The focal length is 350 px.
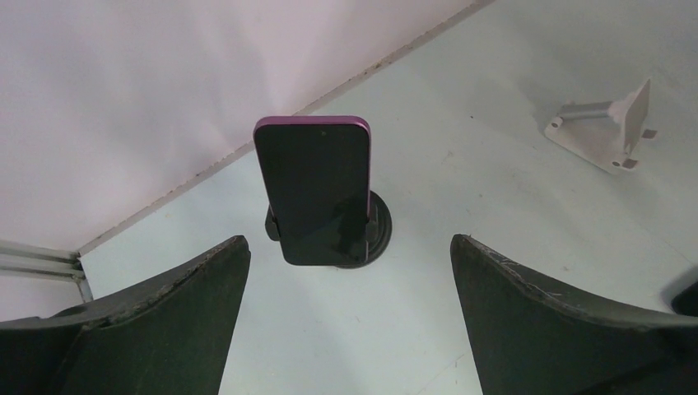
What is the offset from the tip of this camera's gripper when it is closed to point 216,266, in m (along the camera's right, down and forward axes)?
(-0.041, 0.004, -0.035)

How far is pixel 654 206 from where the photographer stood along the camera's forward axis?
449mm

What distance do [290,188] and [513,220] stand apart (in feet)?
1.109

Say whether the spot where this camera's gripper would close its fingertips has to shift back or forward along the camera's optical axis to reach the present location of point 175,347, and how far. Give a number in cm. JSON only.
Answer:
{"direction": "back", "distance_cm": 6.1}

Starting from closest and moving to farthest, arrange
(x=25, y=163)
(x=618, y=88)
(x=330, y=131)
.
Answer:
1. (x=330, y=131)
2. (x=25, y=163)
3. (x=618, y=88)

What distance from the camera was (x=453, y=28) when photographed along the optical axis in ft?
1.873

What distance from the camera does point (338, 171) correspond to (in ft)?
0.756

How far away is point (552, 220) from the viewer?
1.503 ft

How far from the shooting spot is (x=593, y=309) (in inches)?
2.78

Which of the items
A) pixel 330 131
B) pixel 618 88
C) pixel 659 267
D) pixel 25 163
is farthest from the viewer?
pixel 618 88

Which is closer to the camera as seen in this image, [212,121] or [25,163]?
[25,163]

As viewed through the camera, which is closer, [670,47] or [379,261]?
[379,261]

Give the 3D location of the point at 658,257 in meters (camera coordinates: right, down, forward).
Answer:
(0.377, 0.073, 0.430)

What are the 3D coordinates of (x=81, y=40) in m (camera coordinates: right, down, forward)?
(-0.233, -0.136, 0.302)

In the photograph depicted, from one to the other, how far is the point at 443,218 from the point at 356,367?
0.718ft

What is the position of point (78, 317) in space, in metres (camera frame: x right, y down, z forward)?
(-0.054, 0.023, 0.069)

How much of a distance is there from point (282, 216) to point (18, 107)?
0.893 feet

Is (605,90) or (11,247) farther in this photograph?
(605,90)

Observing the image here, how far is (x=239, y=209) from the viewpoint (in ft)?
1.683

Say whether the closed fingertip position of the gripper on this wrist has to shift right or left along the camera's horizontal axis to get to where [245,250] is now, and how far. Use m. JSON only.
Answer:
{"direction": "left", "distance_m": 0.041}

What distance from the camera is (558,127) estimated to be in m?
0.480

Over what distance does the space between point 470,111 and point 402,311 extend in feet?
0.991

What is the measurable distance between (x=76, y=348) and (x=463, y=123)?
1.708 ft

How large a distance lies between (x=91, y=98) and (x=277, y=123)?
262 millimetres

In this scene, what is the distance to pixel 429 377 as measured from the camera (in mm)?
418

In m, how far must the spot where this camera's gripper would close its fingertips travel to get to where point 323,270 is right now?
0.334

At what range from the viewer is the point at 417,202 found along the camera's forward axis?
486mm
